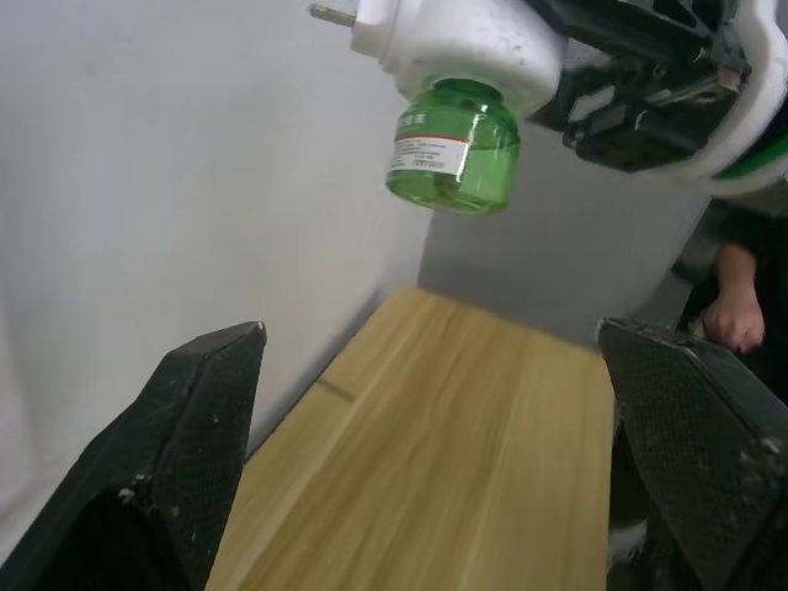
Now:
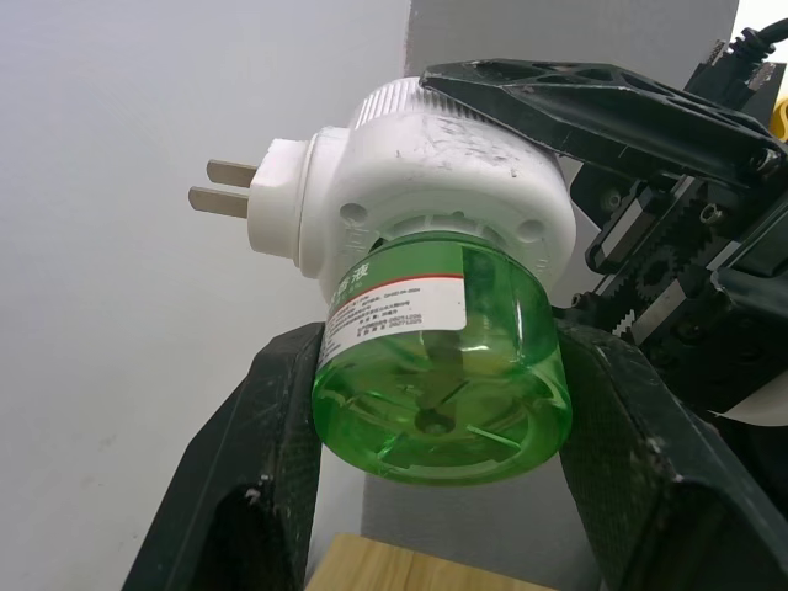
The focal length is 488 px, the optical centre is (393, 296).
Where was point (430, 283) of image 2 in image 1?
moved
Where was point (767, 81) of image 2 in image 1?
out of view
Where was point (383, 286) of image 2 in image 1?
moved
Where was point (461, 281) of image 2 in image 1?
moved
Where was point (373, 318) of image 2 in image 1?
moved
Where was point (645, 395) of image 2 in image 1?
on the gripper
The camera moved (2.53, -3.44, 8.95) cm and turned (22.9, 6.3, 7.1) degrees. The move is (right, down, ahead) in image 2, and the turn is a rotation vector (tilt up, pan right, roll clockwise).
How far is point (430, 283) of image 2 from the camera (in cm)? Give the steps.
Match in image 1: it moved, so can't triangulate
Depth by eye: about 7.5 cm
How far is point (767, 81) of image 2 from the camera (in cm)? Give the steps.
Match in image 1: out of view, so can't triangulate
Depth by eye: about 12.3 cm
